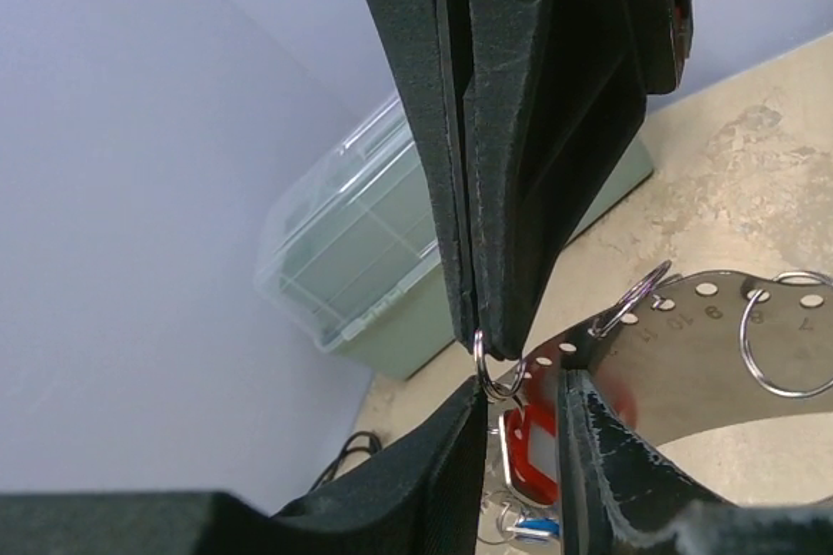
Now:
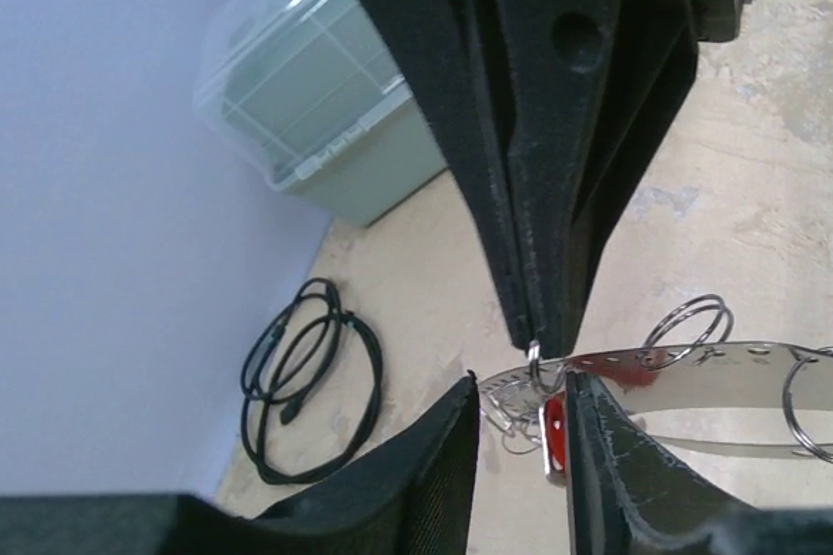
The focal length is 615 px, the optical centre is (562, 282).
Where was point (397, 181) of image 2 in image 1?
[433, 335]
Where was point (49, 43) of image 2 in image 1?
[138, 240]
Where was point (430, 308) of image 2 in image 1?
hidden
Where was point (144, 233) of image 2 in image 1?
[205, 399]
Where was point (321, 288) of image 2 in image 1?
[365, 442]
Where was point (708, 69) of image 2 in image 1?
[707, 213]
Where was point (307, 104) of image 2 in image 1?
[353, 273]
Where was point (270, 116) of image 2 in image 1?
[320, 286]
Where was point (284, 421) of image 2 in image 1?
out of view
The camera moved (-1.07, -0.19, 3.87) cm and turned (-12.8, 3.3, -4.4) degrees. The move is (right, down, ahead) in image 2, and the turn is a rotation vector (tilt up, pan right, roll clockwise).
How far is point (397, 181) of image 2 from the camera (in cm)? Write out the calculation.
Same point in image 1: (433, 335)
Lens distortion: small
Corrected for the turn = (433, 335) rotated by (12.8, -3.3, 4.4) degrees = (396, 185)
Shift in y = 185 - 181 = 4 px, too small to triangulate
Depth by eye ≈ 65.1 cm
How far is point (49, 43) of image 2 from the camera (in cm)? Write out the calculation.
Same point in image 1: (138, 240)
Lens distortion: too large to triangulate
Depth by eye ≈ 55.2 cm
